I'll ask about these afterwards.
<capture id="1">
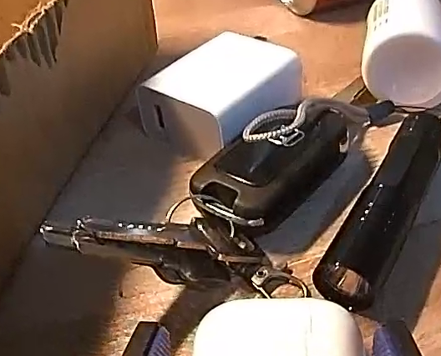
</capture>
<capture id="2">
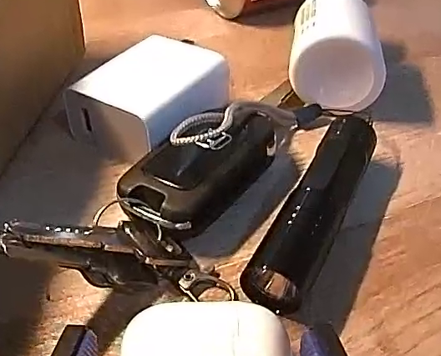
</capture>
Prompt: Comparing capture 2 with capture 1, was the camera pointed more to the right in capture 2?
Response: yes

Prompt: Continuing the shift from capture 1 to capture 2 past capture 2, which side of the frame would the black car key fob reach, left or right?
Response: left

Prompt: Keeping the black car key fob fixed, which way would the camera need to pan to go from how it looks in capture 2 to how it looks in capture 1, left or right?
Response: left

